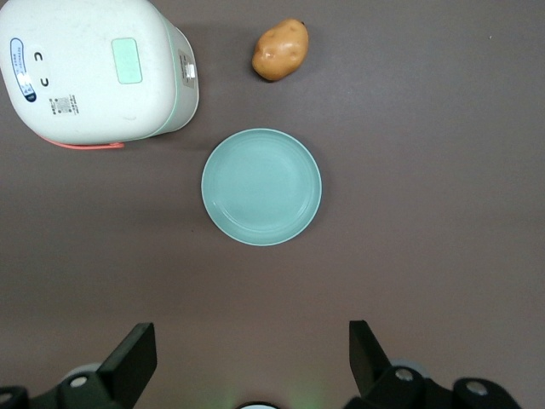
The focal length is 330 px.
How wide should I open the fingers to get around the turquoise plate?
About 0.198 m
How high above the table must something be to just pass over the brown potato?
About 0.055 m
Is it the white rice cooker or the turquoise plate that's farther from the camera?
The turquoise plate
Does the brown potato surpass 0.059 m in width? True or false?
True
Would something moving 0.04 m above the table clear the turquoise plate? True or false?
True
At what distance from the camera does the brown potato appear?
About 0.456 m
